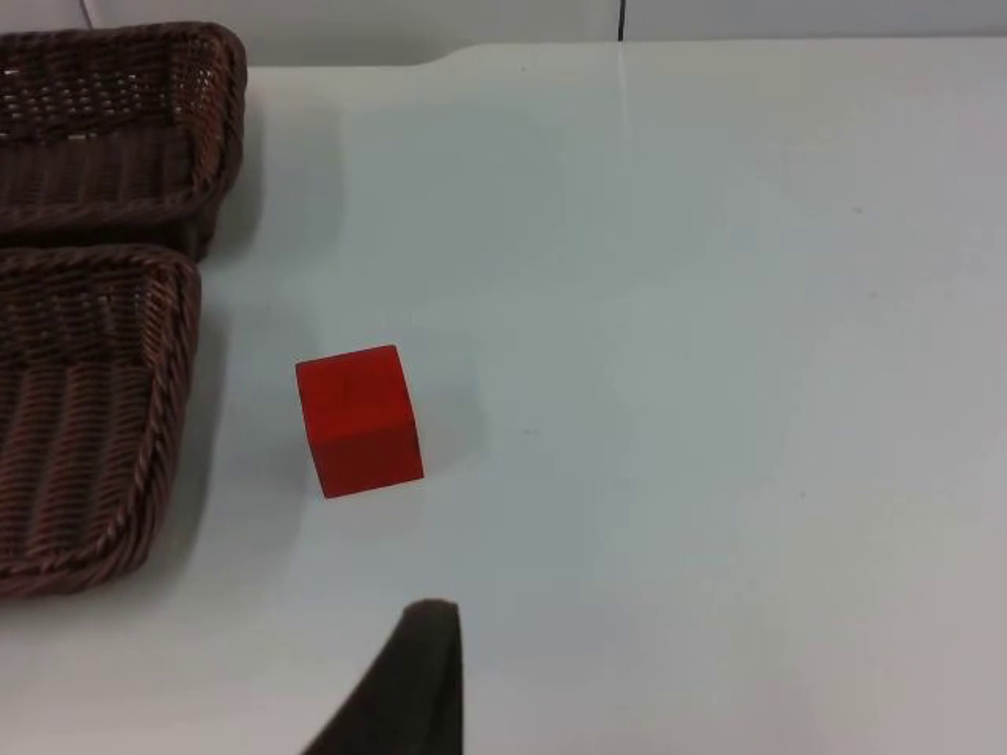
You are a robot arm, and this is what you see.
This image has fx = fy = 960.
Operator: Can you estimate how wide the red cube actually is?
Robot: roughly 47 millimetres
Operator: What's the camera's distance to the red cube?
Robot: roughly 443 millimetres
